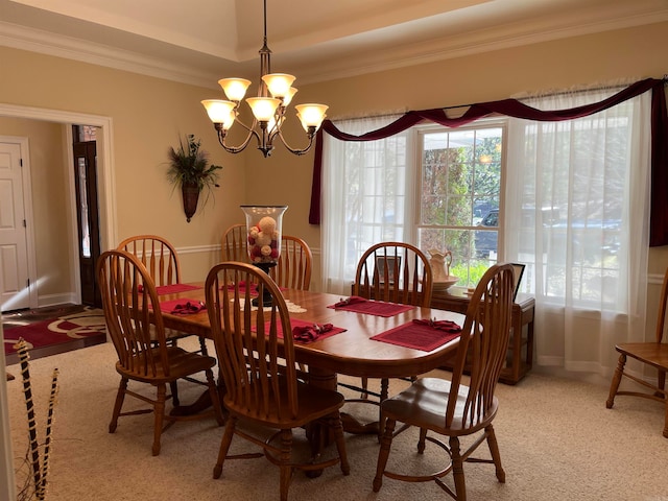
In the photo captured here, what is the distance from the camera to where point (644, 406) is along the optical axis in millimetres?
3191

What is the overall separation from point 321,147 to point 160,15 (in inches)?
69.4

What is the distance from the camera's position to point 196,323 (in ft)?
8.11

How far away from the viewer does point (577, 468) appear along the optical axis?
2488 mm

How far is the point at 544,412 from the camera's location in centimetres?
312

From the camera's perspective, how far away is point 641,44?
3.29m

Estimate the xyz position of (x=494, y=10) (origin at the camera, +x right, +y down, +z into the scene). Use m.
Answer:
(1.09, -1.63, 3.44)

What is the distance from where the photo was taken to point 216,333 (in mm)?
2145

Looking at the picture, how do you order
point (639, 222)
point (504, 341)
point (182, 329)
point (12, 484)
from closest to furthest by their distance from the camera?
1. point (12, 484)
2. point (504, 341)
3. point (182, 329)
4. point (639, 222)

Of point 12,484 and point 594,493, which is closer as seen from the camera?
point 12,484

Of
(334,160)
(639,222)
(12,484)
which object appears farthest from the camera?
(334,160)

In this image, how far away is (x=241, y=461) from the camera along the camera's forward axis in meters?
2.54

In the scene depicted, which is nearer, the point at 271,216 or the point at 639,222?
the point at 271,216

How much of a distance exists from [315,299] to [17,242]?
4.68m

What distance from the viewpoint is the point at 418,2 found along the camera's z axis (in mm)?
3598

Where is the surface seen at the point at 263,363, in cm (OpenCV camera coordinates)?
(-28, 45, 202)

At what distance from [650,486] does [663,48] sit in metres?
2.62

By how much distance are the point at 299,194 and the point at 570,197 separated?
8.61ft

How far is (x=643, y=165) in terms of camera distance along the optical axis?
3268 millimetres

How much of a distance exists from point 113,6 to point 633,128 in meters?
3.82

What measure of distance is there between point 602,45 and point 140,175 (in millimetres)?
3921

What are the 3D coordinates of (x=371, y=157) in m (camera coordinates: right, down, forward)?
(0.33, -0.84, 4.56)
